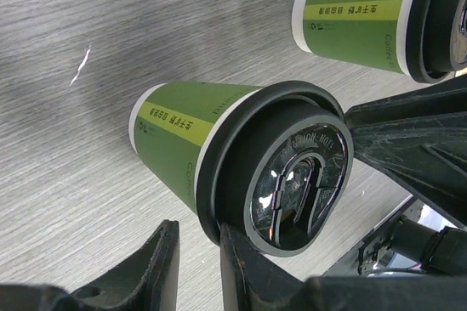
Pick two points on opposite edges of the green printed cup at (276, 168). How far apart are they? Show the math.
Physical span ≈ 10.8 cm
Opposite edges: (149, 168), (349, 168)
Span in pixels = 349 - 149 = 200 px
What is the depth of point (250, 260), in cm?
9.6
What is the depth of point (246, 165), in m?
0.132
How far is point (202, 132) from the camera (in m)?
0.145
